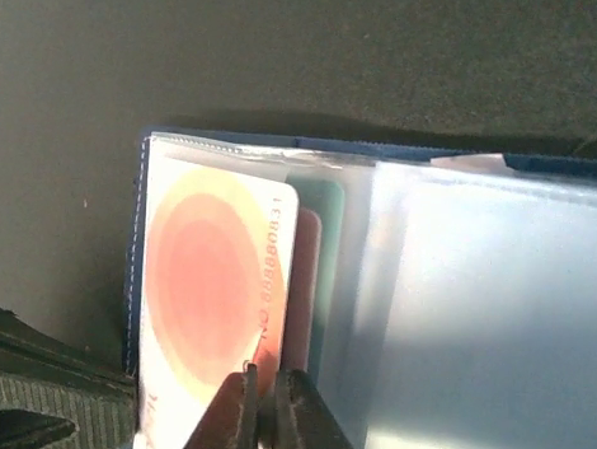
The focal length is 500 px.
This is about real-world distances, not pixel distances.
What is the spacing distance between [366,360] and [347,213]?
0.028m

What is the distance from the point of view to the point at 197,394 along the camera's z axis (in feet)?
0.377

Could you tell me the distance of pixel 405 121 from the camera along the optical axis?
97mm

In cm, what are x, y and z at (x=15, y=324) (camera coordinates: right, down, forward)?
(-7.8, 2.8, 13.0)

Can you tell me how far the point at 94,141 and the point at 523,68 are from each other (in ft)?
0.437

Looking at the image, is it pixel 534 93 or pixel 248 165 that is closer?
pixel 534 93

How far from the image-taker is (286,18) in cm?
11.5

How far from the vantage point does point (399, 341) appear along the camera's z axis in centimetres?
9.3

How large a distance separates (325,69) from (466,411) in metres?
0.072

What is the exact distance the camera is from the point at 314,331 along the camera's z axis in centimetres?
10.2

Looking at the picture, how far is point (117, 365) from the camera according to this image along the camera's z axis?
0.504 feet

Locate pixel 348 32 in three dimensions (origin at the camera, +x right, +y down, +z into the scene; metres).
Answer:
(0.010, -0.040, 0.105)

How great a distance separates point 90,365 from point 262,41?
0.315 ft

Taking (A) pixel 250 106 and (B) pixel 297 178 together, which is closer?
(B) pixel 297 178

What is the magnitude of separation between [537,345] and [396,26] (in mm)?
63

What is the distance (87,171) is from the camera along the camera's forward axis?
0.167m

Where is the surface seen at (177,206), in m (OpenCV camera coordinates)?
(-0.030, -0.004, 0.119)

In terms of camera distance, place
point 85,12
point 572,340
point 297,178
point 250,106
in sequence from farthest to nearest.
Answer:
point 85,12, point 250,106, point 297,178, point 572,340

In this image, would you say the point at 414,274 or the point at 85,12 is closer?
the point at 414,274

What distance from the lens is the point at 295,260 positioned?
3.92 inches

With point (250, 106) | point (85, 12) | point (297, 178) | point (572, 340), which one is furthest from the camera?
point (85, 12)

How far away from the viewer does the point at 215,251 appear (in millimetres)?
109

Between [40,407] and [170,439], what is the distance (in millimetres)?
34
